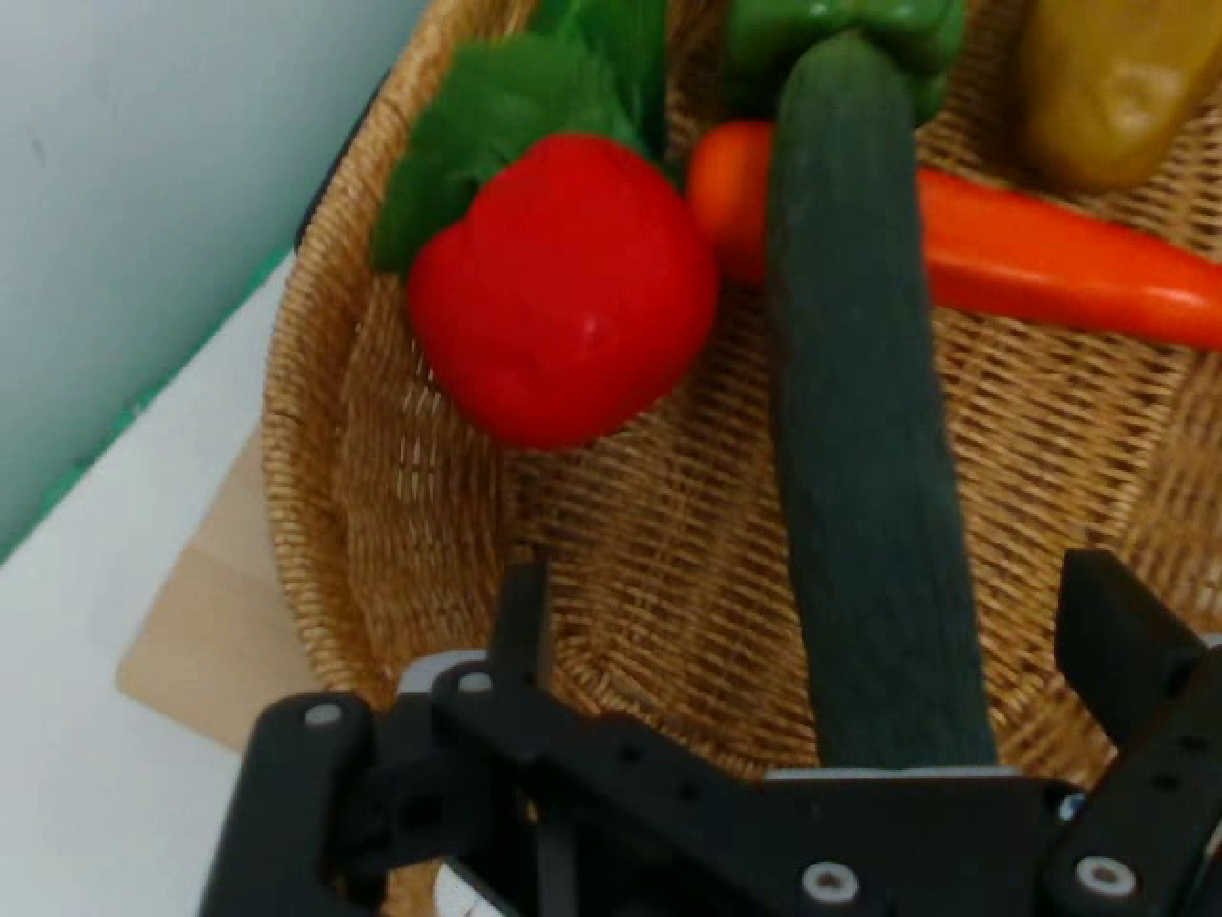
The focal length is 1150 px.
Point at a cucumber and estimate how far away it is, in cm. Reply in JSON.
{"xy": [881, 577], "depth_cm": 23.7}
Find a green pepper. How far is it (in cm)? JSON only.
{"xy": [770, 33], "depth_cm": 30.9}
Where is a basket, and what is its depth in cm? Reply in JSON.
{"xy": [1089, 434], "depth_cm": 32.8}
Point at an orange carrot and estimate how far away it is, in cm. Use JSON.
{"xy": [1016, 256], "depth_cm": 31.4}
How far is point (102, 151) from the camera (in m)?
0.348
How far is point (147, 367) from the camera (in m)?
0.397
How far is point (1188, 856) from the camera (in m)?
0.096
